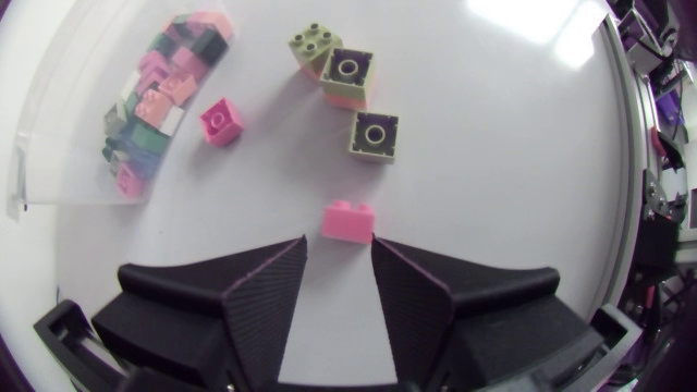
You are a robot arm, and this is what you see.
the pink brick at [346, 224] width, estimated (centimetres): 1.9
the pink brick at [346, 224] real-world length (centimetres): 3.1
